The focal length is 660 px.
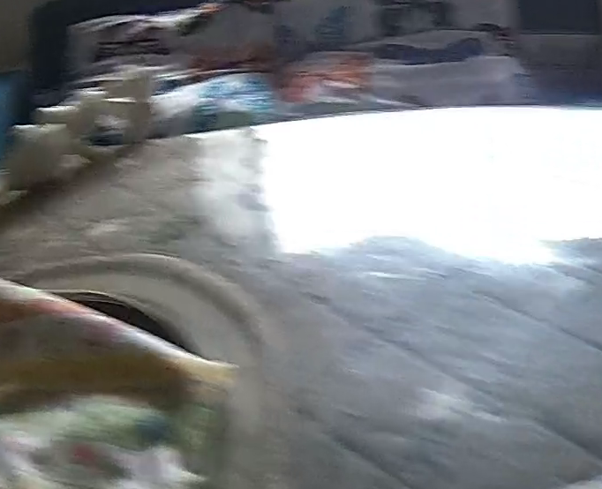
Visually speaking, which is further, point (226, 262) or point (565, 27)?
point (565, 27)

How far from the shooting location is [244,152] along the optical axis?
0.489 metres

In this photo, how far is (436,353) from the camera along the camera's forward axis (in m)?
0.262

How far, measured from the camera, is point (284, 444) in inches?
9.14

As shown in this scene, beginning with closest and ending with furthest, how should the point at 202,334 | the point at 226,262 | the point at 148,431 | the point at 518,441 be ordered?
the point at 518,441
the point at 148,431
the point at 202,334
the point at 226,262

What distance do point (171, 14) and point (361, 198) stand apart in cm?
148.7

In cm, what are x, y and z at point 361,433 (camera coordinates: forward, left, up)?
(23.0, -2.1, -6.8)

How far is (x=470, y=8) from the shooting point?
1.559 meters

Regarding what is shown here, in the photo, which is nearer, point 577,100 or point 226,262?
point 226,262

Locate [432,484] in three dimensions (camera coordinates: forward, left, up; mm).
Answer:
(204, -43, -79)

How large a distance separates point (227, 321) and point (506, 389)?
0.437ft

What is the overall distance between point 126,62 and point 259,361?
1.568m

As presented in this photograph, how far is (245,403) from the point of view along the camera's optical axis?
25.5 cm

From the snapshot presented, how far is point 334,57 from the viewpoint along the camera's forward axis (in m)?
1.577

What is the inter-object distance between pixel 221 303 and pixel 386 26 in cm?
139.7

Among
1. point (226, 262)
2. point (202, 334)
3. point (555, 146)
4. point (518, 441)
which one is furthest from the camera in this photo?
point (555, 146)

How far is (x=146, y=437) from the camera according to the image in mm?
247

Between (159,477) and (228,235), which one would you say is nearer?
(159,477)

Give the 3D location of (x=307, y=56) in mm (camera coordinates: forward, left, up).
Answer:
(1612, 1, 475)

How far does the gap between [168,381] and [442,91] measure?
135.0 cm

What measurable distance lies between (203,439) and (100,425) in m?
0.051

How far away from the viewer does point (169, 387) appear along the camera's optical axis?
26.1cm

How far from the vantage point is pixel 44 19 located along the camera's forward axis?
5.765 feet
